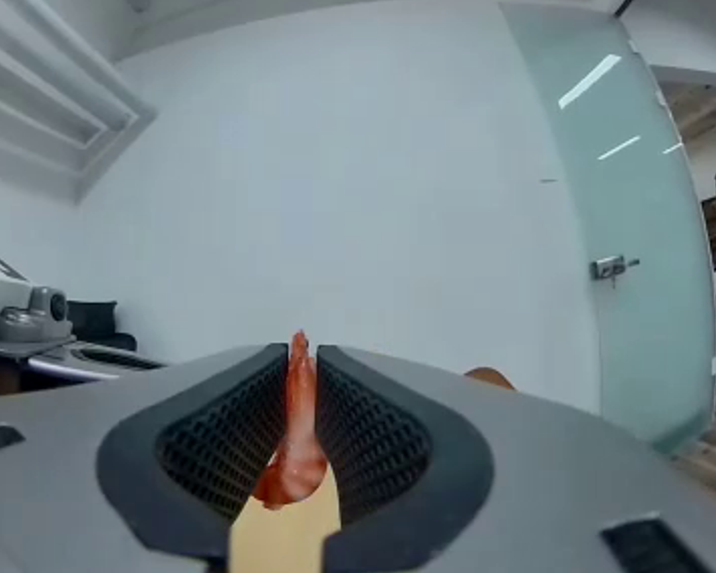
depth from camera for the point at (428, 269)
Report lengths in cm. around 119.3 centimetres
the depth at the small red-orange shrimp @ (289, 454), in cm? around 11.0 centimetres
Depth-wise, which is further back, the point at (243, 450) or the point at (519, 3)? the point at (519, 3)
